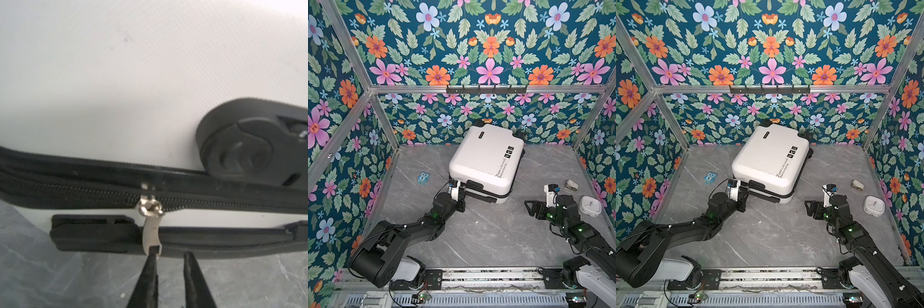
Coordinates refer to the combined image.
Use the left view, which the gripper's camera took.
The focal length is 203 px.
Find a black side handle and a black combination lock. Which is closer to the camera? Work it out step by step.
Black side handle: pixel (207, 238), depth ≈ 13.9 cm
Black combination lock: pixel (297, 149), depth ≈ 7.6 cm
Compare the depths: 7.6 < 13.9
Closer to the camera: black combination lock
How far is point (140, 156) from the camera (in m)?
0.088
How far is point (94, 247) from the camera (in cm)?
12.6
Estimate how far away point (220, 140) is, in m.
0.072
